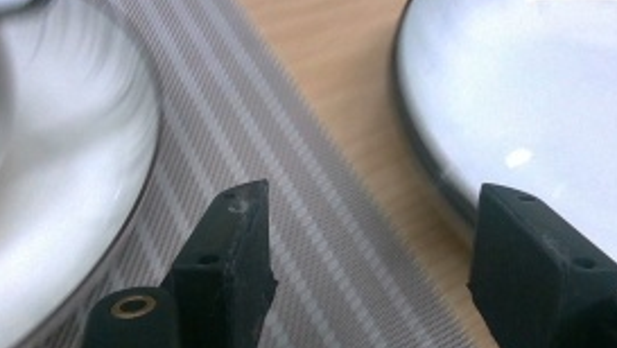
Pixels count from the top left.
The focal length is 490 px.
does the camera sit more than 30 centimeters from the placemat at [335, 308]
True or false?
false
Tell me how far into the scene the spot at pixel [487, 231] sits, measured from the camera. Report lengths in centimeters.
Approximately 9.5 centimeters.
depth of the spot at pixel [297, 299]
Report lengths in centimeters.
Roughly 15.2 centimeters.
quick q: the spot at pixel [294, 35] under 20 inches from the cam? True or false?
true
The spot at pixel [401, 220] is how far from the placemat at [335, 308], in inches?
Best guess: 1.6 inches.
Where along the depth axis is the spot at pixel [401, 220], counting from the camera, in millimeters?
170 millimeters, roughly.
